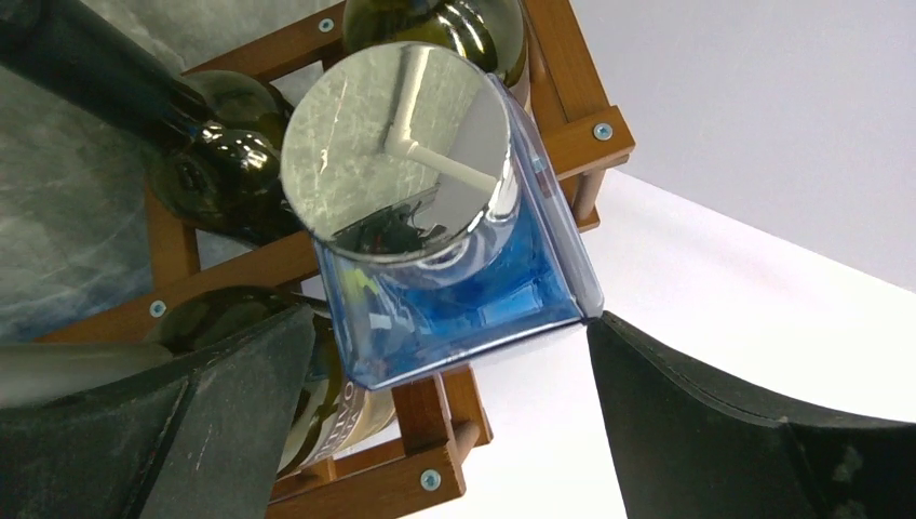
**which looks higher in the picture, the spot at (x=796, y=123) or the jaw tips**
The spot at (x=796, y=123)

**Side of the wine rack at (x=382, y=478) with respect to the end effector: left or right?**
Left

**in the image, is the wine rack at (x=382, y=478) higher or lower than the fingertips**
Lower

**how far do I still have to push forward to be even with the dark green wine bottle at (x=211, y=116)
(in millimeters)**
~76 millimeters

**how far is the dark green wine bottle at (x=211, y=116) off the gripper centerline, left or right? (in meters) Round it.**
Left by 0.09 meters

